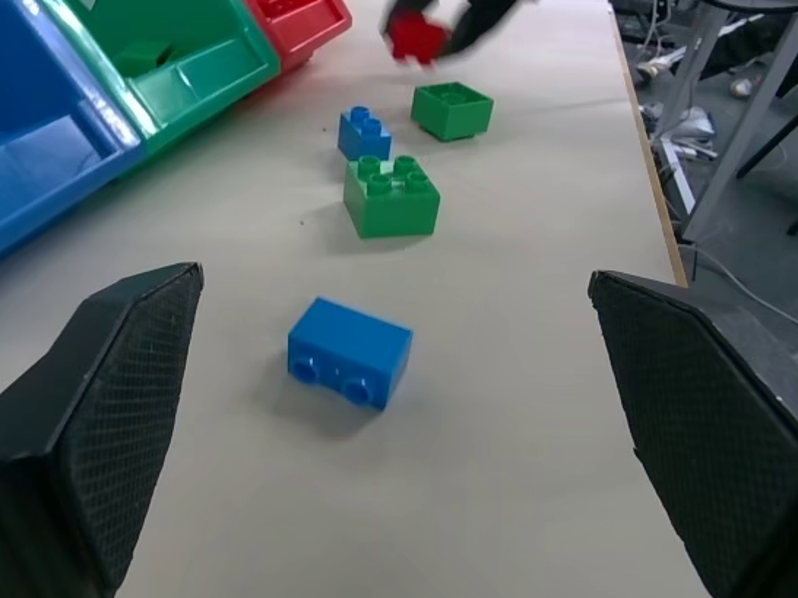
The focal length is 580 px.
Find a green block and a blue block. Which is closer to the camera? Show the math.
Green block: at (392, 201), depth ≈ 22.9 cm
Blue block: at (350, 351), depth ≈ 16.0 cm
Depths: 16.0 < 22.9
Answer: blue block
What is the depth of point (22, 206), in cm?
17.3
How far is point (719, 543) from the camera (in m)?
0.067
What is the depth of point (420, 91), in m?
0.325
